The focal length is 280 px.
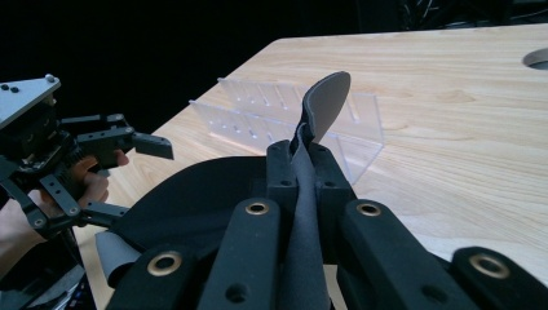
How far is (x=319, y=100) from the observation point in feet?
0.438

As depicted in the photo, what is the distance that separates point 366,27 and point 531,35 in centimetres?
125.7

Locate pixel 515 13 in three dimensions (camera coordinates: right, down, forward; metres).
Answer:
(1.278, -0.748, 1.481)

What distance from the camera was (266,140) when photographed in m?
0.359

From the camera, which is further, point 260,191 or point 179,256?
point 260,191

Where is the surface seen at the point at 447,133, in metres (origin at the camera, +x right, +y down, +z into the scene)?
(0.181, -0.022, 0.290)

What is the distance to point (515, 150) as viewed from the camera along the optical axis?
0.814 feet

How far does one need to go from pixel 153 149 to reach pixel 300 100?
7.55 inches

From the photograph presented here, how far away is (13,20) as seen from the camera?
2.277 feet

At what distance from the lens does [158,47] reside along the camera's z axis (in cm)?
92.6

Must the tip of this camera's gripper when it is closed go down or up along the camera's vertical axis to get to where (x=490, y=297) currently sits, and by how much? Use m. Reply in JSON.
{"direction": "down", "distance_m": 0.018}

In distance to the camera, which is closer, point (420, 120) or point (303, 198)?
point (303, 198)

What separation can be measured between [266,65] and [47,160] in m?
0.481

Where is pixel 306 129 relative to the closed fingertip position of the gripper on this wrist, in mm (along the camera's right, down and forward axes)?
(6, -17, 10)

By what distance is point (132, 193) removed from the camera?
0.445 m

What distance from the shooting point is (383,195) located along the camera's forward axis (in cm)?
26.6

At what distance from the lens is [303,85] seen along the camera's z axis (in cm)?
48.7

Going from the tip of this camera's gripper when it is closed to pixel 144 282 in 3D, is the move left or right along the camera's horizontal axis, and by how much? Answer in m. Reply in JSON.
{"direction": "left", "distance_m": 0.032}

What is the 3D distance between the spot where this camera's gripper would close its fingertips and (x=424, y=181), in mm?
198

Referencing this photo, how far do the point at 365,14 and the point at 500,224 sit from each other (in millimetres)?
1482

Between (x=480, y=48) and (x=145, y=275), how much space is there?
1.549ft

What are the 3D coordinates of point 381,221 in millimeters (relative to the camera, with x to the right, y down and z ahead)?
(26, 16, 67)

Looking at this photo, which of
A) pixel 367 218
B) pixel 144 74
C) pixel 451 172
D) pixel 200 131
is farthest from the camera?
pixel 144 74

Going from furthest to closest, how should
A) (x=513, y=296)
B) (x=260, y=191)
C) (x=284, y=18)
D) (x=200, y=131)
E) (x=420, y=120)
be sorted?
(x=284, y=18)
(x=200, y=131)
(x=420, y=120)
(x=260, y=191)
(x=513, y=296)

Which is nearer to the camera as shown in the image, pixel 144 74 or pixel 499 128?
pixel 499 128

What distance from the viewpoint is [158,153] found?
0.806 ft

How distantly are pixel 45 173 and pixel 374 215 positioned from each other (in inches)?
9.49
